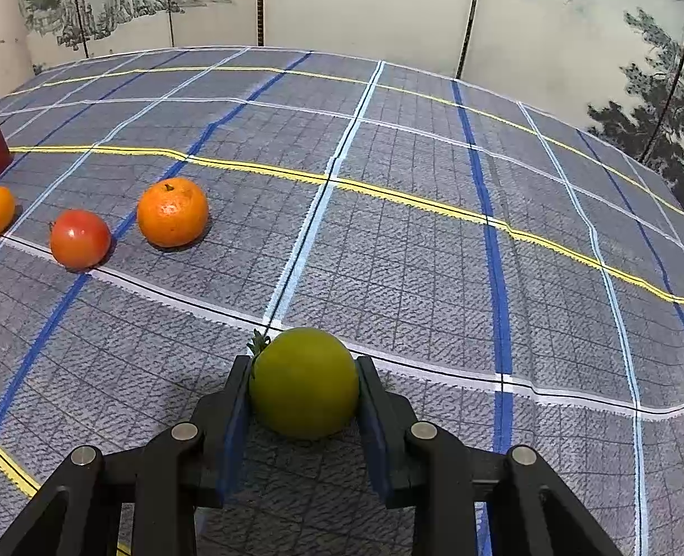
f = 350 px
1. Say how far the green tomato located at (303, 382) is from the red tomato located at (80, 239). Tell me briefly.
Just about 0.131 m.
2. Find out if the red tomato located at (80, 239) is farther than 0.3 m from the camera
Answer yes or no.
No
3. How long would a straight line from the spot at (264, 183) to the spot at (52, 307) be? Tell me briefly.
About 0.144 m.
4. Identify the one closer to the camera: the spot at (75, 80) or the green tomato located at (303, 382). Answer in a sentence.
The green tomato located at (303, 382) sits closer.
